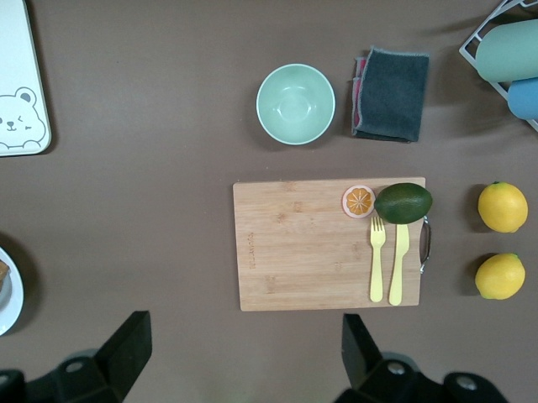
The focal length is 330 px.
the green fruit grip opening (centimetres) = 8
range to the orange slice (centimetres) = 55
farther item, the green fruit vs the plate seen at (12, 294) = plate
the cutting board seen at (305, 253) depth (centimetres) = 58
